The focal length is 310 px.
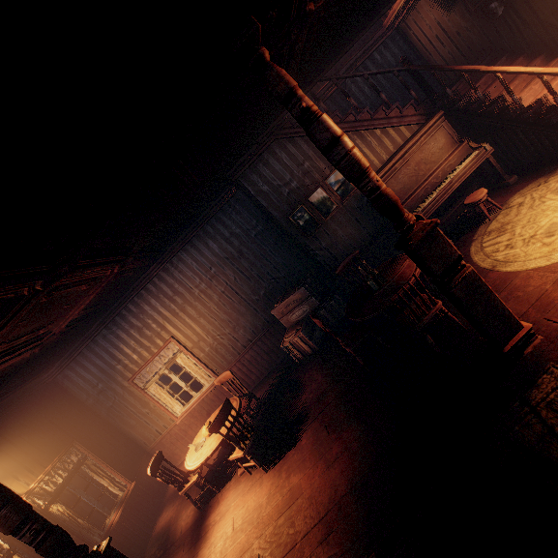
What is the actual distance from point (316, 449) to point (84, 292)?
4.15 metres

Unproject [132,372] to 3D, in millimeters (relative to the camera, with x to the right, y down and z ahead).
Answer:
(-3630, 2328, 7828)

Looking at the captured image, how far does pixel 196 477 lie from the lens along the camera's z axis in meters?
5.48

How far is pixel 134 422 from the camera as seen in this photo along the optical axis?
7989 millimetres

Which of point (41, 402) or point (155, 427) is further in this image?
point (155, 427)

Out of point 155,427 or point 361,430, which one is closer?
point 361,430

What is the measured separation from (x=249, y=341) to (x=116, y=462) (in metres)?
3.98

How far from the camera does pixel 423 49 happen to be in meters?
7.19

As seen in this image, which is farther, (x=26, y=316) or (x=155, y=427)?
(x=155, y=427)

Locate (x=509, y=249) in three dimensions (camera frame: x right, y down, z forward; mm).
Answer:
(3296, -434, 4342)

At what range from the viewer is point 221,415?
4.86m

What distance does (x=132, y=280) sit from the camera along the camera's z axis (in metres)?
6.94

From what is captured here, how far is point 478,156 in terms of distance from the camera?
560cm

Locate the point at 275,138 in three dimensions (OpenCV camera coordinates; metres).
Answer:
(-0.07, -2.79, 6.11)

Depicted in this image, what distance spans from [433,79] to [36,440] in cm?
1194

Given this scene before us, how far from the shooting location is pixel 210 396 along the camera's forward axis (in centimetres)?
804

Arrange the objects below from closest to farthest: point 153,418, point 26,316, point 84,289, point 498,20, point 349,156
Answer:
point 349,156, point 26,316, point 84,289, point 498,20, point 153,418

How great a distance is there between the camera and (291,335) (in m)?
6.96

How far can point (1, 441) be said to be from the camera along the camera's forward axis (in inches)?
227

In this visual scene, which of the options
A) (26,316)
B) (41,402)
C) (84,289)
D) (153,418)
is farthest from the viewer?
(153,418)

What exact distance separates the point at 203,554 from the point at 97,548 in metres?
2.19

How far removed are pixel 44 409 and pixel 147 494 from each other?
9.65 feet

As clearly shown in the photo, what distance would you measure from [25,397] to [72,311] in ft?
10.6
